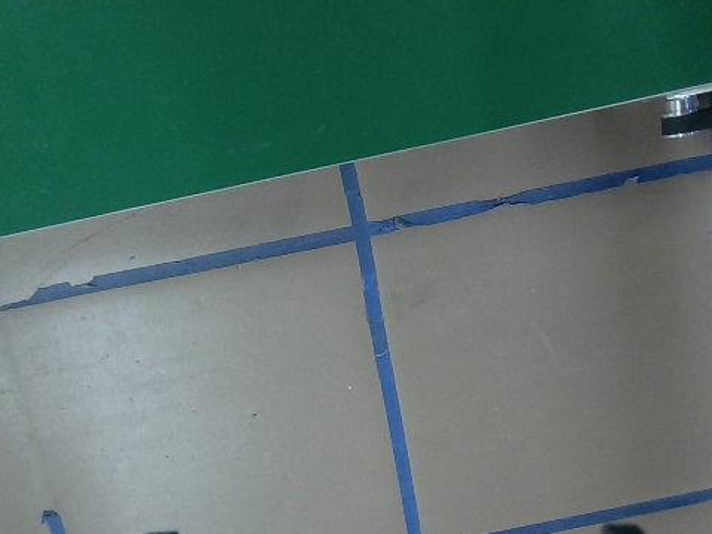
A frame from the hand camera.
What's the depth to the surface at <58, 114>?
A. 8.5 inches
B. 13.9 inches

B

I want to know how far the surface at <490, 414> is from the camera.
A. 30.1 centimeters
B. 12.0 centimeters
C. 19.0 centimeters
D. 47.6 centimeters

D

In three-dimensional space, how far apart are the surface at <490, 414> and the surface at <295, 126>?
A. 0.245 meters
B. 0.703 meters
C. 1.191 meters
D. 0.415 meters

A

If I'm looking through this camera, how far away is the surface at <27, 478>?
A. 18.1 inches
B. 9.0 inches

A

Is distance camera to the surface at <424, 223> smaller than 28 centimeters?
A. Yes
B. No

B

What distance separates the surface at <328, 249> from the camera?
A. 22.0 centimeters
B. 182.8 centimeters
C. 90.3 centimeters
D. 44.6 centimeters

D

